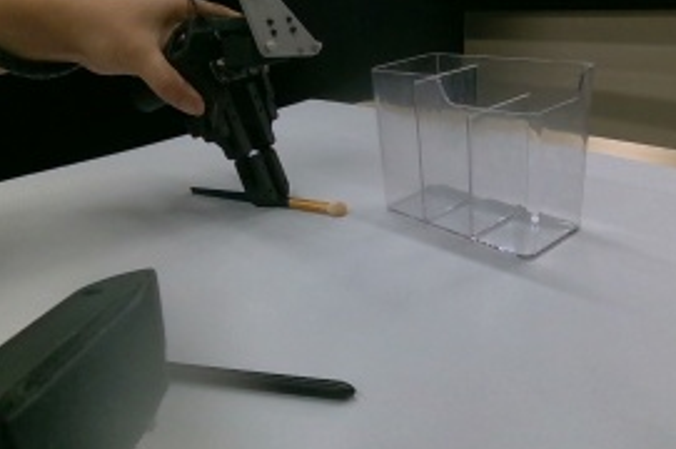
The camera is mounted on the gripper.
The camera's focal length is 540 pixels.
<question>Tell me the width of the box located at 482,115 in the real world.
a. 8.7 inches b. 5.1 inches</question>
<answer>b. 5.1 inches</answer>
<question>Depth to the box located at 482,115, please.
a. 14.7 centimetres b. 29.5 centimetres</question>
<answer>b. 29.5 centimetres</answer>
